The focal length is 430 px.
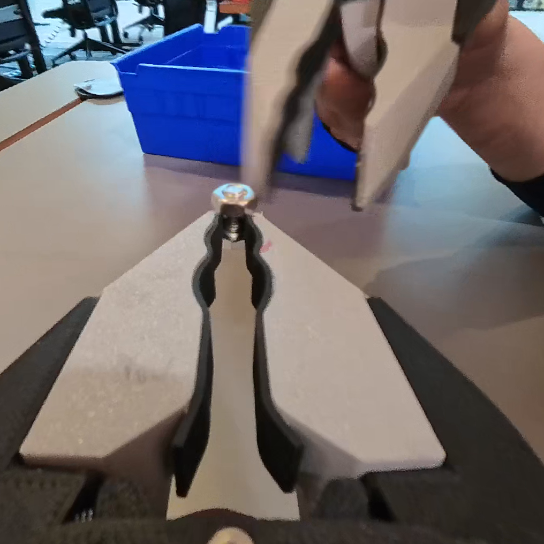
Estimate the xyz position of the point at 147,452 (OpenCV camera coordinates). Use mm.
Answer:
(-20, 28, 66)

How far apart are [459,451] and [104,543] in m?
0.05

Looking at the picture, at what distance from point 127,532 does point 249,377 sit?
204 millimetres

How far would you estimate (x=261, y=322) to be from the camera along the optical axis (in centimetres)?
9.5

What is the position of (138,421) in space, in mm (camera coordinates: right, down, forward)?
(-22, 24, 68)

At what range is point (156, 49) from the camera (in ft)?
1.61

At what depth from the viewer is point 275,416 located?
7.2cm

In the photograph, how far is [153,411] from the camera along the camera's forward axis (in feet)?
0.23

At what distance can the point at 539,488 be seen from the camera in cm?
6.5

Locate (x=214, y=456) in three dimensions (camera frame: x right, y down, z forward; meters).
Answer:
(-0.030, 0.091, 0.216)

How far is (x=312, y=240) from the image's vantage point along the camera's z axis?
0.36 meters

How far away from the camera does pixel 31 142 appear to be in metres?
0.52

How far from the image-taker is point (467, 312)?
0.983 feet

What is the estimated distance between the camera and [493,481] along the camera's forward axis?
0.215 feet
